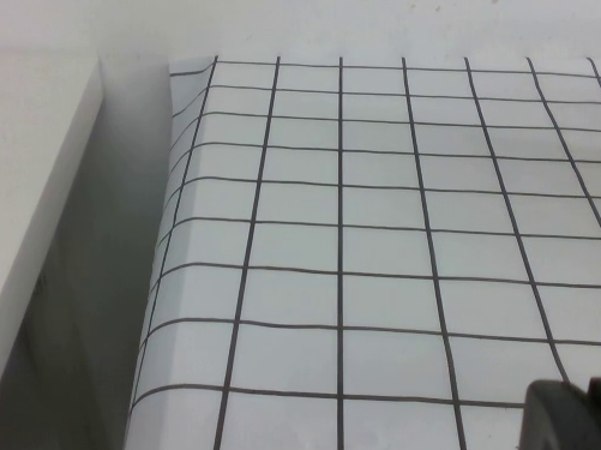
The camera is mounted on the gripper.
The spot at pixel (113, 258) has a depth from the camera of 28.3 inches.
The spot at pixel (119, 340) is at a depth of 30.9 inches.
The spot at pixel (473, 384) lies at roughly 13.0 inches from the camera.
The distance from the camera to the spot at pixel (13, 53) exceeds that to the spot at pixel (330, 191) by 5.5 inches.
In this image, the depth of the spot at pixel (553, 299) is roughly 14.9 inches.
